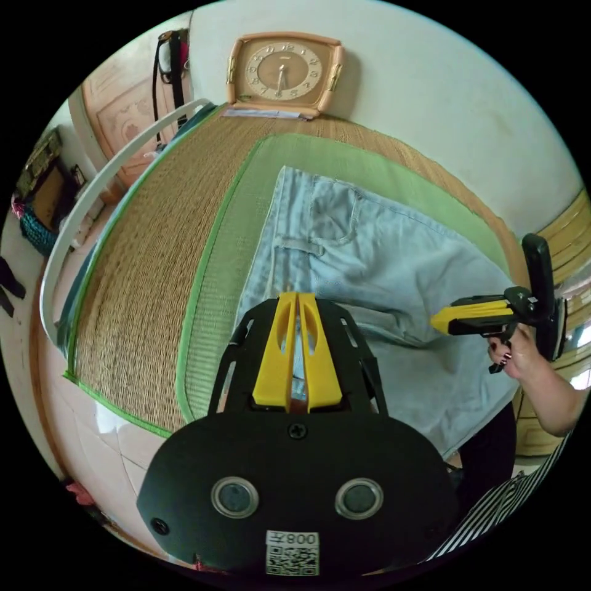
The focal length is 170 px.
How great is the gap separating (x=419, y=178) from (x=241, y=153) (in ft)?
2.119

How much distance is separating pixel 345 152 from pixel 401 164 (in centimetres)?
25.6

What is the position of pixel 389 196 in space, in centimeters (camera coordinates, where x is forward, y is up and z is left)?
(39.3, 29.3, -25.8)

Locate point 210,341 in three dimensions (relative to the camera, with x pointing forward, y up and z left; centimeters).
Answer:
(23.2, -6.0, 12.9)

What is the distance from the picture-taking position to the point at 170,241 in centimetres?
26.8

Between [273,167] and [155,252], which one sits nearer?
[155,252]

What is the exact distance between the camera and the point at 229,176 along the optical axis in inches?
13.08

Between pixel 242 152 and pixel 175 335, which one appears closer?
pixel 175 335

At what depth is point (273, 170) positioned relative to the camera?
13.83 inches

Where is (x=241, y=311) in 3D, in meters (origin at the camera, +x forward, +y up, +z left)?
(0.244, -0.015, 0.083)

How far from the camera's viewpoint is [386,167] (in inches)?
17.36

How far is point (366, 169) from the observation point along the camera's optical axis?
0.413 meters

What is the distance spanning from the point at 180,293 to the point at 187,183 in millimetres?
291

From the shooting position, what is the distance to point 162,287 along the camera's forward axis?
24.3cm

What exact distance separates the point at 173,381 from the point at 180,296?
13.6 centimetres

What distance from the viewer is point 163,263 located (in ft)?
0.834

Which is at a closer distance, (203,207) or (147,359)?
(147,359)

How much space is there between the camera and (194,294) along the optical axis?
249 millimetres

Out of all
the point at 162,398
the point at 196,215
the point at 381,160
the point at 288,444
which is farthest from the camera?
the point at 381,160

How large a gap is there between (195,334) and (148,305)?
0.108m

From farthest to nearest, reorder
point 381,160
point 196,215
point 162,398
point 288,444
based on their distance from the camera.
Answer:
1. point 381,160
2. point 196,215
3. point 162,398
4. point 288,444

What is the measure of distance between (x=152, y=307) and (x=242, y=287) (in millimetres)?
166

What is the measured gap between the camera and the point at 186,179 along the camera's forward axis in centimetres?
31.4
